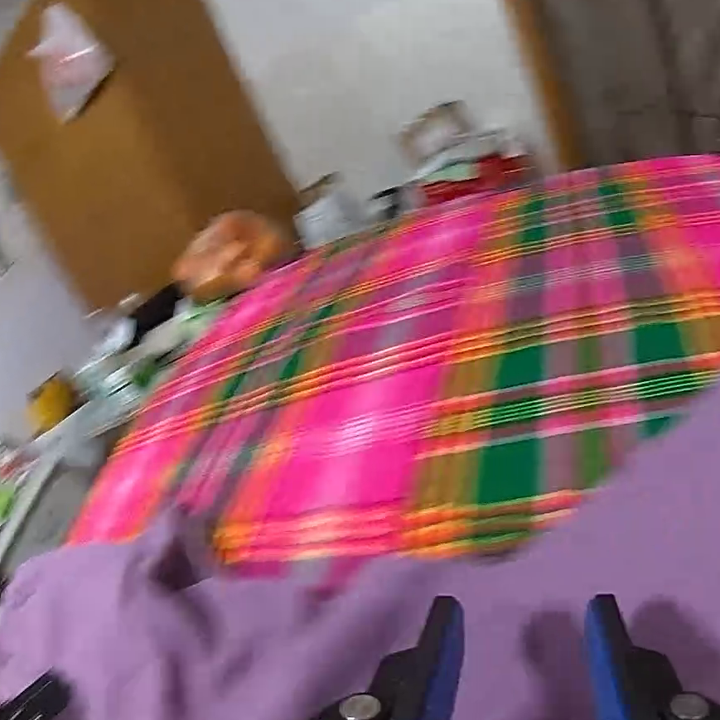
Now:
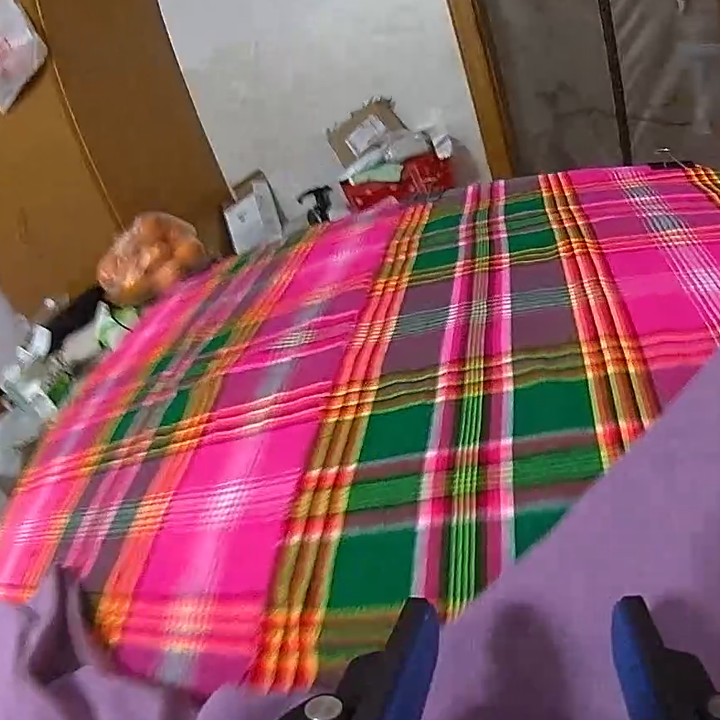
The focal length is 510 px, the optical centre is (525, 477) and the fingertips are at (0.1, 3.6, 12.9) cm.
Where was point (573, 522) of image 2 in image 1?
[675, 440]
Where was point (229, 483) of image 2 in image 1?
[359, 417]
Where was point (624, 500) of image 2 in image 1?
[717, 422]
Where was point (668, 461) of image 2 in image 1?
out of view
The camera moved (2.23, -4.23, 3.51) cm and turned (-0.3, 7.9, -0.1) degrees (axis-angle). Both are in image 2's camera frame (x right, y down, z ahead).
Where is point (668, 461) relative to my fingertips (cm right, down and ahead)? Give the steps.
Match in image 1: out of view, so can't triangulate
Depth ~ 19.7 cm
Right of the camera ~ 5.7 cm
Down from the camera ~ -0.7 cm
Offset = (right, down, depth) - fingertips = (5.7, -0.7, 19.7) - (0.1, 3.6, 12.9) = (5.6, -4.3, 6.8) cm
Would the fingertips close on that exact spot? no
